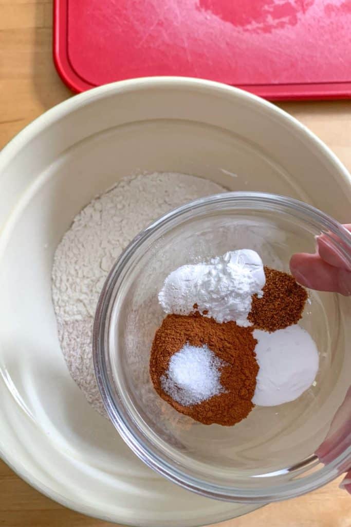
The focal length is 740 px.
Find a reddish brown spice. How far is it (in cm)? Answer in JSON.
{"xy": [225, 350], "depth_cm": 31.9}
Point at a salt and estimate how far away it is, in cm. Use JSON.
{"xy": [193, 375], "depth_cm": 31.5}
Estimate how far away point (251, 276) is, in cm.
32.7
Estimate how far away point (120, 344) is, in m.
0.342
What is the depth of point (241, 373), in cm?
31.7
